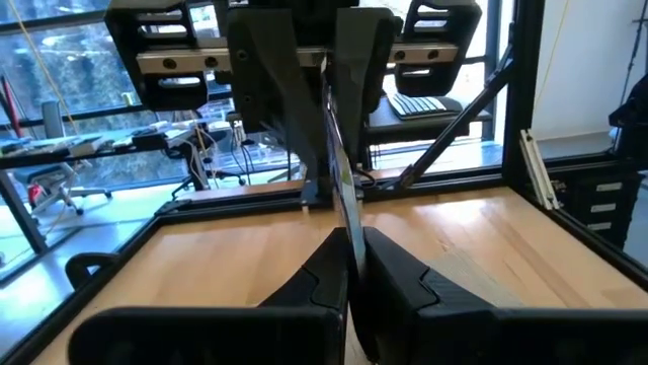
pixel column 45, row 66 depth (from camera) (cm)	290.1
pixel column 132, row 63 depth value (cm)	16.4
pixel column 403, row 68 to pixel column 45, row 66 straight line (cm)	386.2
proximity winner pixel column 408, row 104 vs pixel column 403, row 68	pixel column 403, row 68
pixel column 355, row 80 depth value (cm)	16.4
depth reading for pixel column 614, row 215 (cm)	63.6
